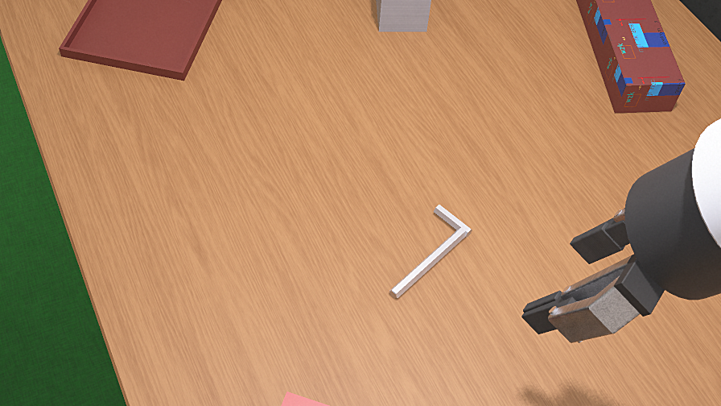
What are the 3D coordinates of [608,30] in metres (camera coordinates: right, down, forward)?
(0.225, -0.157, 0.785)

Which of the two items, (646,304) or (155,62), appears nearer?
(646,304)

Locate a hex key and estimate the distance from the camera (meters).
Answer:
[435, 254], 0.671 meters

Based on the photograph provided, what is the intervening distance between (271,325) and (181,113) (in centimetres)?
22.2

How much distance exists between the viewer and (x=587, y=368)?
62.8cm

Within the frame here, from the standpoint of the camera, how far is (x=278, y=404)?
1.972ft

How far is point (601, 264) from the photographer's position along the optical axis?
68.1 centimetres

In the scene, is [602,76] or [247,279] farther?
[602,76]

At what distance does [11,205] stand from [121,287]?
1038 millimetres

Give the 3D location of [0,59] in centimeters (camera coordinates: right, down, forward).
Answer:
(-74.5, -29.7, 178.9)

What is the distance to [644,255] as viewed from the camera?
37.8 cm

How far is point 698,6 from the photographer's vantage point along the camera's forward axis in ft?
3.04

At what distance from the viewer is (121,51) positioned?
78.8 centimetres

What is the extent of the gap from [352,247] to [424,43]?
24.0 cm

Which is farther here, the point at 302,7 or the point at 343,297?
the point at 302,7

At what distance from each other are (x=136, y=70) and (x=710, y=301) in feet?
1.71

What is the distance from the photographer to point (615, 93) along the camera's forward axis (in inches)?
30.31

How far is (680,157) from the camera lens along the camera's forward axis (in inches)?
14.81
